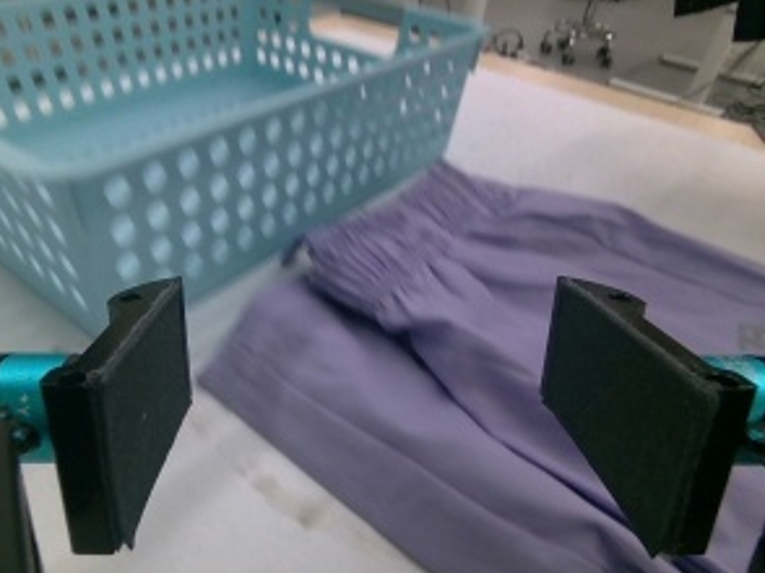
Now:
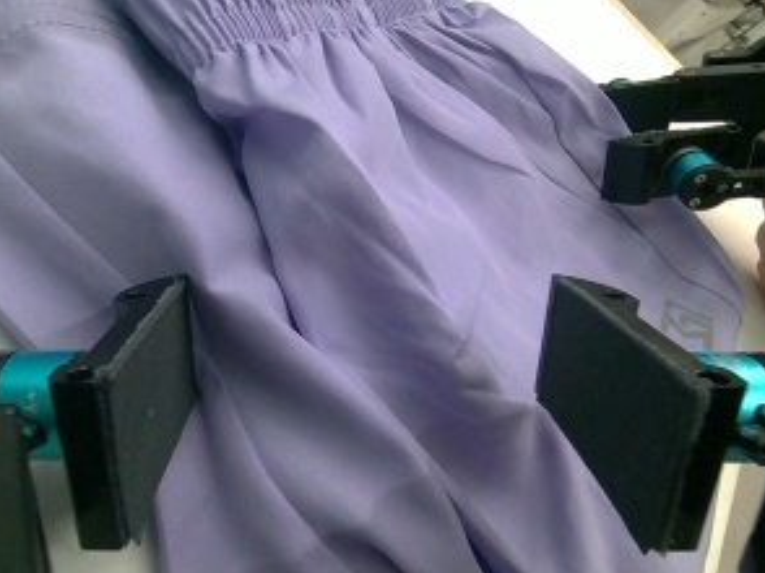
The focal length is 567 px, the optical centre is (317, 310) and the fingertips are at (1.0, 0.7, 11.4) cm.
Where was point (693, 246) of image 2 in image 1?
[748, 279]
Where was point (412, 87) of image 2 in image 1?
[488, 264]
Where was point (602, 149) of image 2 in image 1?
[642, 240]
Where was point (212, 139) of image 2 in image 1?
[395, 345]
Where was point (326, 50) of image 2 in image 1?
[433, 270]
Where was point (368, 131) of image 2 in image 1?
[472, 306]
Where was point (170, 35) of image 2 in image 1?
[357, 302]
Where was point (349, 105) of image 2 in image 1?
[457, 296]
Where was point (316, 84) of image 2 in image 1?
[435, 294]
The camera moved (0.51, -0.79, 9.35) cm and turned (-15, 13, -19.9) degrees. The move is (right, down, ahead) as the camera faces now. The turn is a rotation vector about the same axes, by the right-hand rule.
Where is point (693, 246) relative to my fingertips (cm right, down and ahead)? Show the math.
Same point in image 1: (748, 279)
Lens distortion: small
Without the rotation = (748, 279) rotated by (15, -13, 19.9) degrees = (589, 256)
Shift in x = 589 - 693 = -104 px
Pixels from centre = 589 - 317 = 272 px
Depth = (focal length × move right - pixels from centre × move ahead) / shift = (567 × 0.51 - 272 × 9.35) / (-104) = (289.17 - 2543.2) / (-104) = -2254.03 / (-104) = 21.7 cm
Right of the camera ≈ 14.6 cm
Down from the camera ≈ -2.5 cm
From the fingertips = (right, down, depth) - fingertips = (14.6, -2.5, 21.7) - (1.0, 0.7, 11.4) = (13.6, -3.2, 10.3) cm
Would the fingertips close on that exact spot? no
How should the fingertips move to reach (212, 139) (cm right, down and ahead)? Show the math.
Same point in image 1: (395, 345)
Lens distortion: small
Without the rotation = (395, 345) rotated by (15, -13, 19.9) degrees = (277, 200)
Shift in x = 277 - 212 = 65 px
Pixels from centre = 277 - 317 = -40 px
Depth = (focal length × move right - pixels from centre × move ahead) / shift = (567 × 0.51 - (-40) × 9.35) / 65 = (289.17 - (-374)) / 65 = 663.17 / 65 = 10.2 cm
Right of the camera = (x - centre x) × depth / focal length = (212 - 317) × 10.2 / 567 = -1.9 cm
Down from the camera = (y - centre y) × depth / focal length = (139 - 310) × 10.2 / 567 = -3.1 cm
From the fingertips = (right, down, depth) - fingertips = (-1.9, -3.1, 10.2) - (1.0, 0.7, 11.4) = (-2.9, -3.8, -1.2) cm
Would the fingertips close on that exact spot? no
